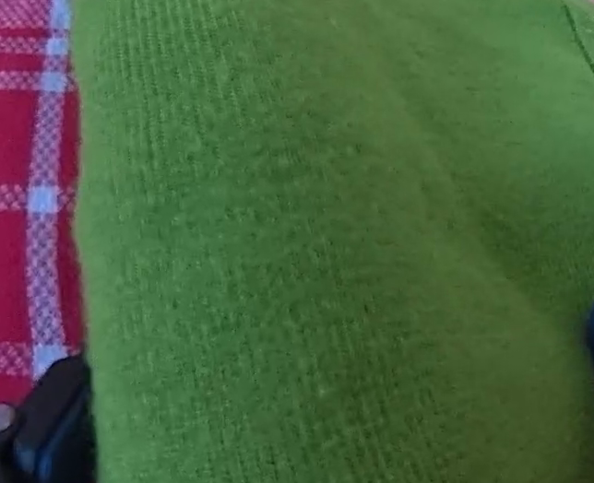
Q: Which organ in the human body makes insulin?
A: The pancreas
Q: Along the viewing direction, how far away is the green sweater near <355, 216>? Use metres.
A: Close to 0.08 metres.
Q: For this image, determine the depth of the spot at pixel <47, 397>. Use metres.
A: It's 0.09 metres away.
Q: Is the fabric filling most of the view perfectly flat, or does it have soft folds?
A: It has soft folds
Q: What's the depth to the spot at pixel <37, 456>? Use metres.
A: 0.07 metres or so.
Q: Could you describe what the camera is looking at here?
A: A fuzzy green knitted fabric fills most of this close-up view. Along the left edge there is a red and white checked cloth, with a dark object in the lower left corner. A small bit of something dark blue peeks in at the right edge.
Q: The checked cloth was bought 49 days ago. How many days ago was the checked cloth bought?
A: 49 days ago
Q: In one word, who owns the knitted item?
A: Unknown
